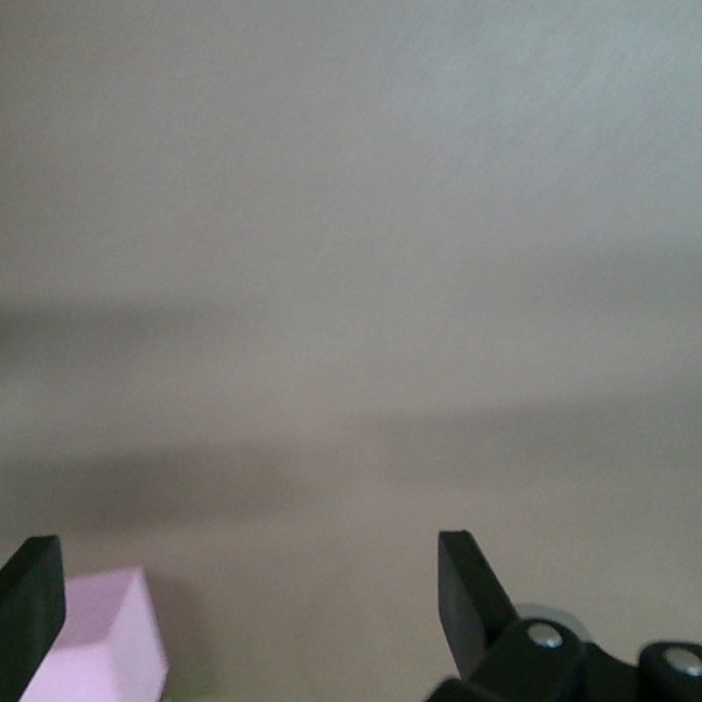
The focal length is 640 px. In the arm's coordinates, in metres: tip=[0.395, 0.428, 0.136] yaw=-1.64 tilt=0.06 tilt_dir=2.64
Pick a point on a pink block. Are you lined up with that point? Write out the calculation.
Pink block: at (106, 656)
Going straight down, the gripper lands at: (277, 386)
Error right in the picture ≈ -0.066 m
Error up in the picture ≈ -0.088 m
Picture right, in the arm's axes = (cos(yaw), sin(yaw)) = (cos(-1.64), sin(-1.64)) = (-0.069, -0.998)
Picture up, in the arm's axes = (-sin(yaw), cos(yaw)) = (0.998, -0.069)
Move = error right × picture right + error up × picture up = -0.066 × (-0.069, -0.998) + (-0.088) × (0.998, -0.069) = (-0.083, 0.072) m
Goal = tip + move = (0.395, 0.428) + (-0.083, 0.072) = (0.312, 0.500) m
Distance to move = √((-0.083)² + 0.072²) = 0.110 m
Lined up (within 0.02 m)? 0.110 ≥ 0.02, so no
